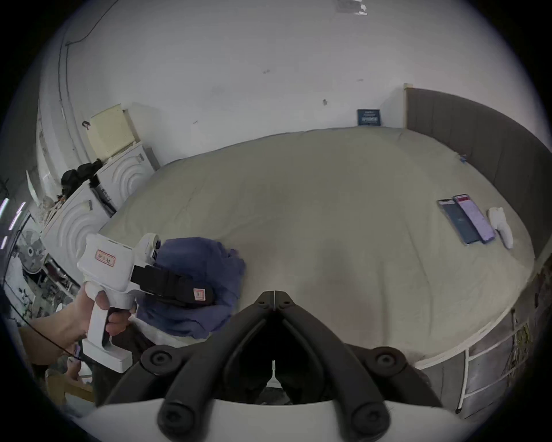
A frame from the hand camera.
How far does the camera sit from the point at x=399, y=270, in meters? Somewhere near 0.211 meters.
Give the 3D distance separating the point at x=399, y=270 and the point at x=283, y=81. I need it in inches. That's roughly 46.0 inches.
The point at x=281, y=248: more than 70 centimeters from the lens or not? No
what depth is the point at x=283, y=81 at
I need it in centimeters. Depth: 80.9 centimeters.
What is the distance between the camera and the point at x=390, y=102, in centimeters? Approximately 75.0 centimeters.
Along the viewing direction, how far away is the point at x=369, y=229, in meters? Roughly 0.285 meters from the viewpoint.
